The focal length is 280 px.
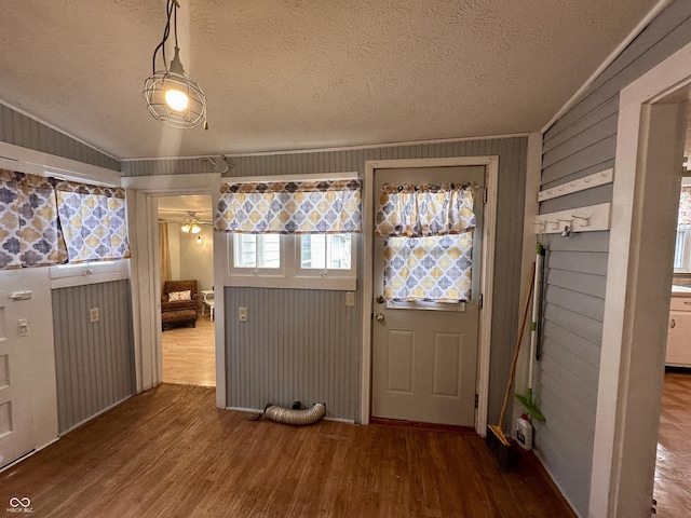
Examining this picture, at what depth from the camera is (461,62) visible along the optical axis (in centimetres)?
137

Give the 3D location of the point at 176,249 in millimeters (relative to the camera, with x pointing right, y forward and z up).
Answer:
(-3936, 6500, 214)

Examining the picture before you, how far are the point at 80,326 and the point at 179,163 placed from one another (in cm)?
159

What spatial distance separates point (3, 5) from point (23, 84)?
66 cm

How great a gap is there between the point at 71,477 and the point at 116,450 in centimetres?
26

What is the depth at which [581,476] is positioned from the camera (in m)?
1.49

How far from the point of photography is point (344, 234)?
2.29 meters

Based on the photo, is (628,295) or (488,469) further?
(488,469)

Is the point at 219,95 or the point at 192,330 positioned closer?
the point at 219,95

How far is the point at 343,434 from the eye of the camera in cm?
221

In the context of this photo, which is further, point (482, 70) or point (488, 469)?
point (488, 469)

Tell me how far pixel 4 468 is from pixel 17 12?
260 centimetres

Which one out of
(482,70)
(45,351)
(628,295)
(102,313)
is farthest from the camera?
(102,313)

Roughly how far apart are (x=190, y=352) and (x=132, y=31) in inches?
149

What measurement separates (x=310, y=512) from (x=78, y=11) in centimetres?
263

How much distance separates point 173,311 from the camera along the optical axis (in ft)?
16.7

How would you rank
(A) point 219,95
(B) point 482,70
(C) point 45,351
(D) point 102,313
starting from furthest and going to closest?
(D) point 102,313 → (C) point 45,351 → (A) point 219,95 → (B) point 482,70

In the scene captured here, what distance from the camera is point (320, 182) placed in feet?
7.43

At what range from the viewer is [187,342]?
437 cm

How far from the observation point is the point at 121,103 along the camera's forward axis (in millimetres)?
1771

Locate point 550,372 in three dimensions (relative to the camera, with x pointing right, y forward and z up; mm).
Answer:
(1325, 1808, -738)

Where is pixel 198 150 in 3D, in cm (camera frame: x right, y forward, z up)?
(-125, 237, 92)

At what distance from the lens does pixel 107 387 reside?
2.51 metres
